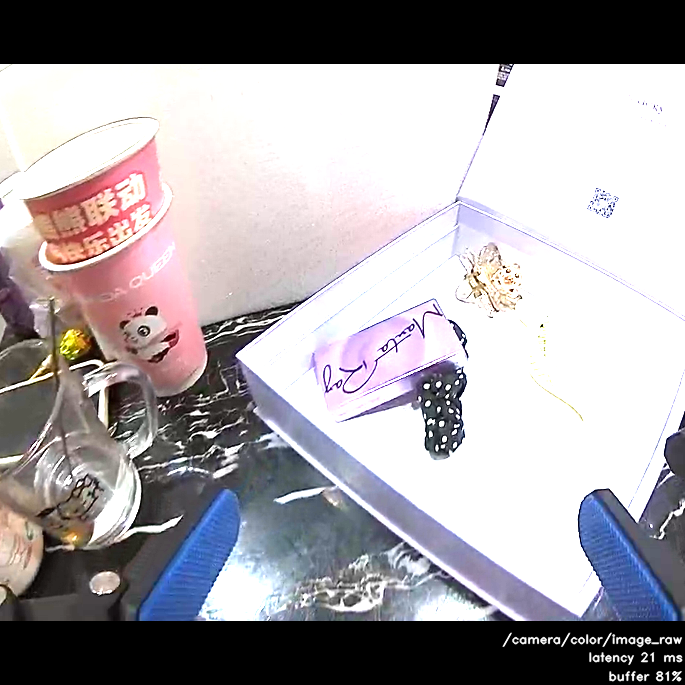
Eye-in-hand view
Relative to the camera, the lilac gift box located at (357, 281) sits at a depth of 30.0 centimeters.
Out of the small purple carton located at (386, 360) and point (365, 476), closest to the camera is point (365, 476).
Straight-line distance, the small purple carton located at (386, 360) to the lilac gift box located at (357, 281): 6.3 centimeters.
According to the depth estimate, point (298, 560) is 22.3 centimeters from the camera.
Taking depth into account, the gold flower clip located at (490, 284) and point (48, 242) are 30.0 centimeters apart.
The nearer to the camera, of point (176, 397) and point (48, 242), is point (48, 242).
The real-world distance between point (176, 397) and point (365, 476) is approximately 16.5 centimeters.
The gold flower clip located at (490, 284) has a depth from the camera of 32.3 centimeters.
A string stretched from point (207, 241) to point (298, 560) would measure 21.4 centimeters.
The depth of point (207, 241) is 29.5 centimeters.
